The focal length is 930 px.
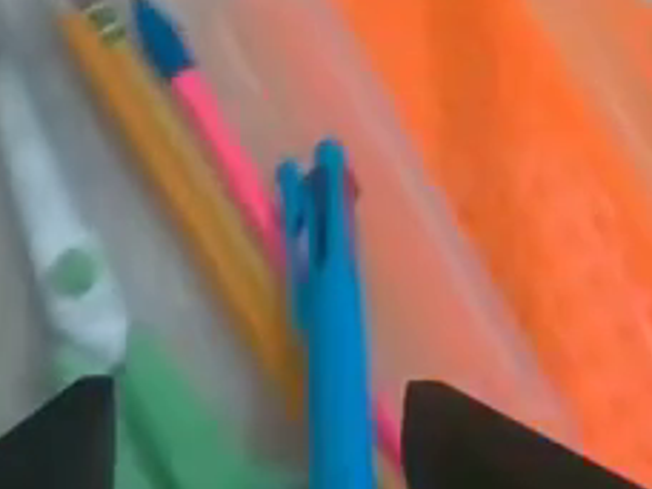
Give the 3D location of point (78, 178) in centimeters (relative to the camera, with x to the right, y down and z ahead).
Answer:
(-6.2, -1.6, 22.6)

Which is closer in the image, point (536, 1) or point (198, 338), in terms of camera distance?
point (198, 338)

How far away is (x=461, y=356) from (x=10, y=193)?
0.373 ft

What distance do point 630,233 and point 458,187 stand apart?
0.067 metres

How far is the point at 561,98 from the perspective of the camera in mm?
330

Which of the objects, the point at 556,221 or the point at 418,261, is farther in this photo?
the point at 556,221

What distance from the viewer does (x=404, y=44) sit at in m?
0.302

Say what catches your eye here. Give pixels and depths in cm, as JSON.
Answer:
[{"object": "blue pen", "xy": [330, 421], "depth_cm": 20.2}]

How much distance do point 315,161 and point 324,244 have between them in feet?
0.084

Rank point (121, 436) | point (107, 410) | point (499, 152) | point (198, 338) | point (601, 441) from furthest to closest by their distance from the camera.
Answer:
1. point (499, 152)
2. point (601, 441)
3. point (198, 338)
4. point (121, 436)
5. point (107, 410)

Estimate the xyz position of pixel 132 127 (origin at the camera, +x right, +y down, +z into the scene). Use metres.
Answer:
(-0.048, -0.029, 0.228)

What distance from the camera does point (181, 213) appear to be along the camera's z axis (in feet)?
0.741

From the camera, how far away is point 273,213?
0.232 meters

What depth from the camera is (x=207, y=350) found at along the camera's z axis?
0.737 feet

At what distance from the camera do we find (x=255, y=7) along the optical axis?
256 mm

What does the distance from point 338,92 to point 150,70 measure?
0.159ft

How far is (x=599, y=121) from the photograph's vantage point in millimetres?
334

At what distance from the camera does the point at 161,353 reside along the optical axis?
0.667 ft
